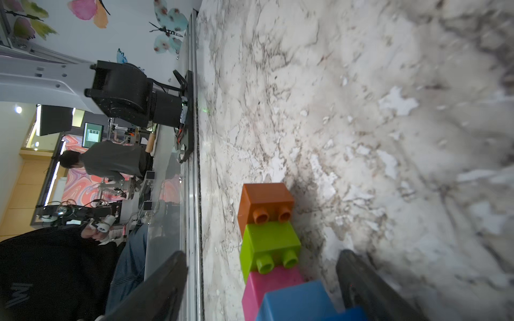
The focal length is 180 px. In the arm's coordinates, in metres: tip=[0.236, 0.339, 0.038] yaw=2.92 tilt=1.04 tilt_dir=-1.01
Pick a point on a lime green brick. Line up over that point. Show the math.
Lime green brick: at (270, 248)
Where the gripper would land: (262, 261)
Offset right in the image ≈ 0.004 m
Offset up in the image ≈ 0.007 m
Image right, in the arm's axes = (cos(yaw), sin(yaw)) = (cos(2.92), sin(2.92)) = (-0.976, 0.220)
Image up, in the arm's axes = (-sin(yaw), cos(yaw)) = (-0.220, -0.976)
Move = offset right × image right + offset up × image up = 0.004 × (-0.976, 0.220) + 0.007 × (-0.220, -0.976) = (-0.005, -0.006) m
New position = tip + move = (0.236, 0.339) + (-0.005, -0.006) = (0.231, 0.333) m
Length of the move = √((-0.005)² + (-0.006)²) = 0.008 m
Lined up before the move (within 0.02 m)? 0.008 < 0.02, so yes
